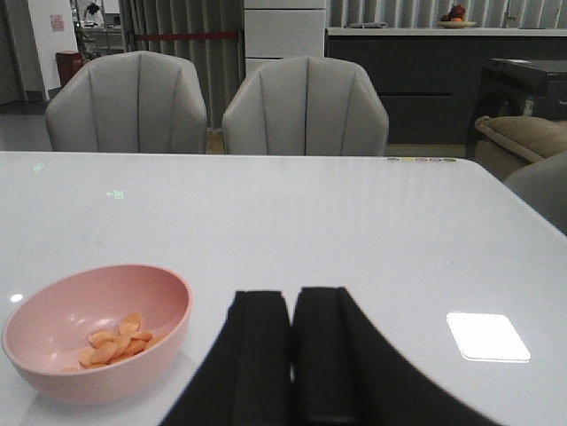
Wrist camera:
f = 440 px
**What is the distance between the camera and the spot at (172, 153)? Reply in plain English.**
53.9 in, roughly.

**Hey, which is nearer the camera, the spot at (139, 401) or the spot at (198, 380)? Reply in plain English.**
The spot at (198, 380) is closest.

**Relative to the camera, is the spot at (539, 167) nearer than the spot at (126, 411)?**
no

